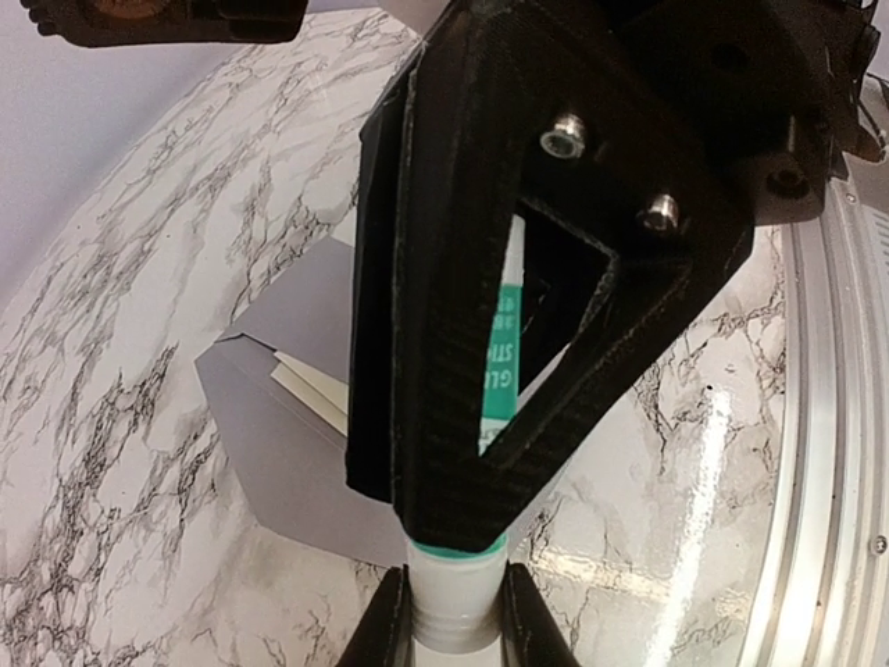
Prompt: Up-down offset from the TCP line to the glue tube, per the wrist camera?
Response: up by 0.012 meters

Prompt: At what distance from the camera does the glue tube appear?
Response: 0.081 meters

